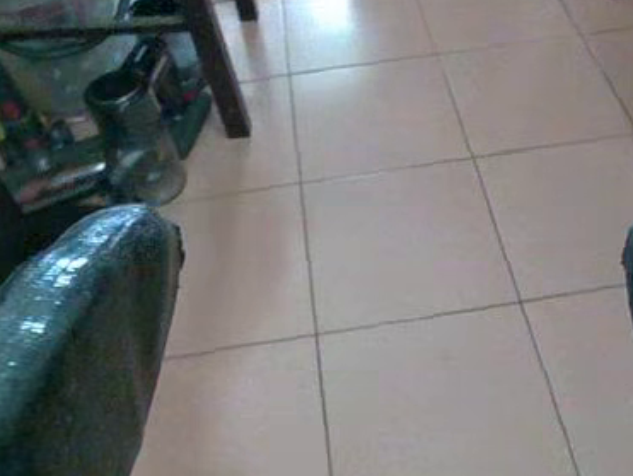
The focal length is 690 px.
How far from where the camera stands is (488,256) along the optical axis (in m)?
0.970

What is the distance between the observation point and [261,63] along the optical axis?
51.38 inches

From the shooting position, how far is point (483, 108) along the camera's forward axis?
3.764ft

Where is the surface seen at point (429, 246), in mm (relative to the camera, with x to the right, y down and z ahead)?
(165, 12, 996)

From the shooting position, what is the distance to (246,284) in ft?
3.306

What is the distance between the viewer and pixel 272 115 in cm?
121.4

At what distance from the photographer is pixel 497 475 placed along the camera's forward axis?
2.602 ft

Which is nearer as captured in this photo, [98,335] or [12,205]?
[98,335]

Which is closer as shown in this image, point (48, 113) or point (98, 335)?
point (98, 335)

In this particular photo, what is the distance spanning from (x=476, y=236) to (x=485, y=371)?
212mm

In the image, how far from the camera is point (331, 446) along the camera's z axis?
2.790 feet

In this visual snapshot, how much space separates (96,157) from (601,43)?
2.939 ft

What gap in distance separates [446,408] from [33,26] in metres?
0.812

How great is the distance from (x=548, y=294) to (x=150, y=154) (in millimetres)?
612

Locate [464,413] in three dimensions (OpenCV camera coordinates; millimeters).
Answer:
(184, 217, 844)

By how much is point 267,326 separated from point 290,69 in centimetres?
54.3

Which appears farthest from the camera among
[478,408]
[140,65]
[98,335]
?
[140,65]

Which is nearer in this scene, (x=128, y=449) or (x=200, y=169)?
(x=128, y=449)

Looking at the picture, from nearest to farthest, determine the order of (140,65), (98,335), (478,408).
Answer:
(98,335) < (478,408) < (140,65)

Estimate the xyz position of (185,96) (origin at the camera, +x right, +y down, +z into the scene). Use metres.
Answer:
(-0.213, -0.233, 1.156)

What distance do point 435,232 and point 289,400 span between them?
0.321m

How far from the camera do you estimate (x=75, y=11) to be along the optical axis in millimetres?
1107

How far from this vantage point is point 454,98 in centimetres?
117.5
